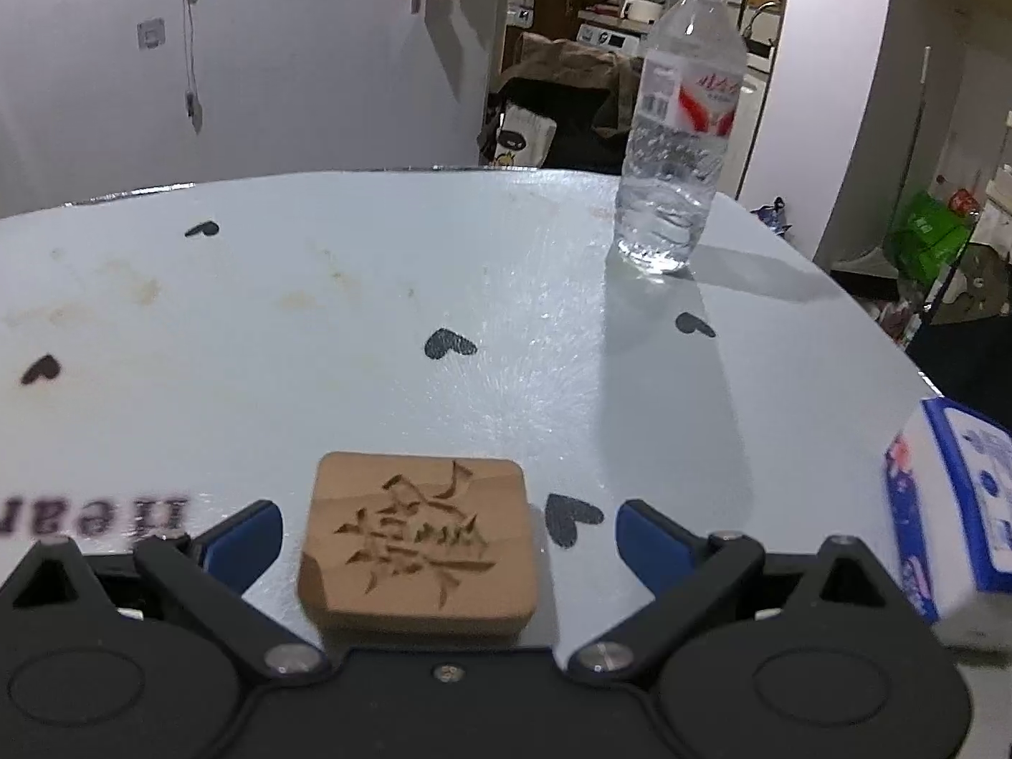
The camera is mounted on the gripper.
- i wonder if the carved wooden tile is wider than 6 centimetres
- yes
